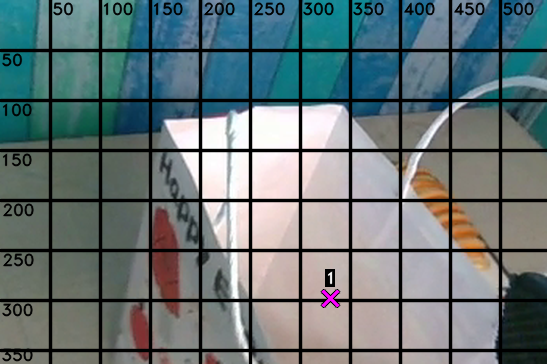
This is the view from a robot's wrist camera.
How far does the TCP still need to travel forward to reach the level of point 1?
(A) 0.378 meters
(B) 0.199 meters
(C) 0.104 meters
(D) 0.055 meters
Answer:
(B)
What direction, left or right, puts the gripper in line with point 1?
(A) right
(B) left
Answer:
(A)
